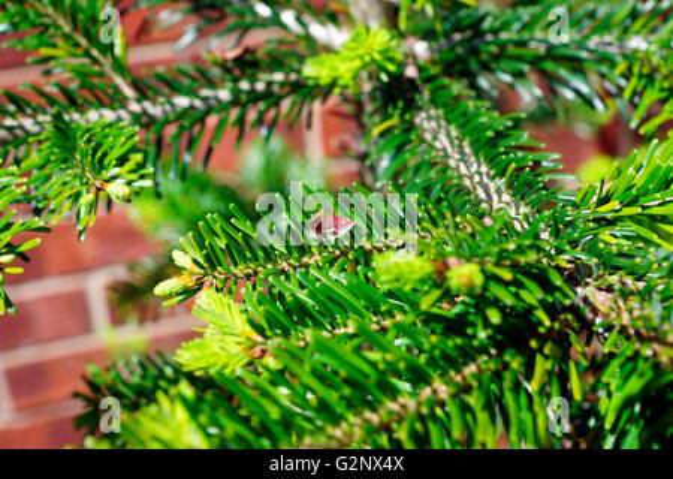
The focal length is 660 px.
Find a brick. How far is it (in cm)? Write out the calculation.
Position in the image: (75, 365)
Edges: (9, 392), (193, 325)
Apparent size = √((193 − 9)² + (392 − 325)²) = 196 px
Actual size ≈ 21.5 cm
Depth = focal length × actual size ÷ apparent size = 660 × 21.5 ÷ 196 = 72.4 cm
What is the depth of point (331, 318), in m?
0.297
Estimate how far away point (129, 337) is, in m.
0.737
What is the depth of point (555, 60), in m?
0.441
